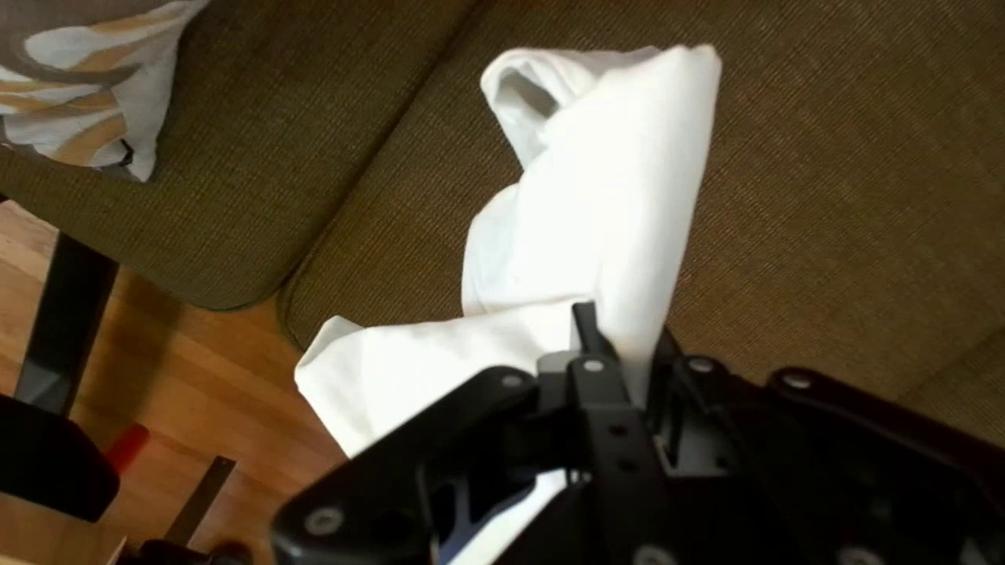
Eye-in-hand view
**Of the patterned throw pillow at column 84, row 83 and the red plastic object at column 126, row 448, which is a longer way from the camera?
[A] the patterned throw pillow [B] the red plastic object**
B

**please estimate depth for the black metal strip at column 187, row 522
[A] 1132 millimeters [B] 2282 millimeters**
A

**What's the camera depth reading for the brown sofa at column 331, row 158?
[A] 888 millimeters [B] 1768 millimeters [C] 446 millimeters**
C

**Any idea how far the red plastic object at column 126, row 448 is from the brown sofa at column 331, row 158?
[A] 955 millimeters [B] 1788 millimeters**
A

